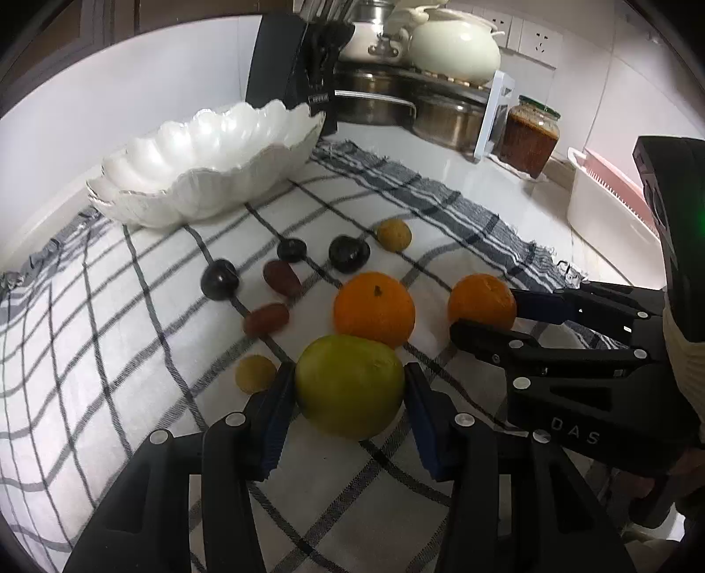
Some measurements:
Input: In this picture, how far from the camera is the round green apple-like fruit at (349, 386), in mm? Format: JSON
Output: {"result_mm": 93}
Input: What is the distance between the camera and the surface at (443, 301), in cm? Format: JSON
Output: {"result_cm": 18.5}
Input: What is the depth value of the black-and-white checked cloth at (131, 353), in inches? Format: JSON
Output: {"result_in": 5.5}
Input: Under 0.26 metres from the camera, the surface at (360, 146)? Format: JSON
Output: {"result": false}
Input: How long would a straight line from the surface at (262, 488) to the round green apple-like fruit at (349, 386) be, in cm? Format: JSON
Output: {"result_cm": 7.6}
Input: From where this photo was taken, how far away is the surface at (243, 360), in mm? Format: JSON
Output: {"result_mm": 134}
